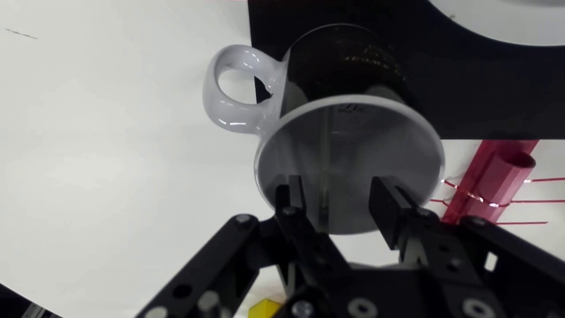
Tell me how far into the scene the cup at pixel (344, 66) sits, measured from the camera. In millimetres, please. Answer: 144 millimetres, roughly.
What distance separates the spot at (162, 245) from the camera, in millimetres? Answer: Looks like 370 millimetres.
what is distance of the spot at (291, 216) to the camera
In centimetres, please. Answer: Its depth is about 12.0 centimetres.
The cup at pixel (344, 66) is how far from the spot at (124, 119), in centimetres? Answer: Approximately 19.6 centimetres.
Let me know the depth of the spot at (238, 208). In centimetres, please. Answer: The camera is 31.7 centimetres from the spot at (238, 208).
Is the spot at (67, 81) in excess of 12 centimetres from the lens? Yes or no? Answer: Yes.
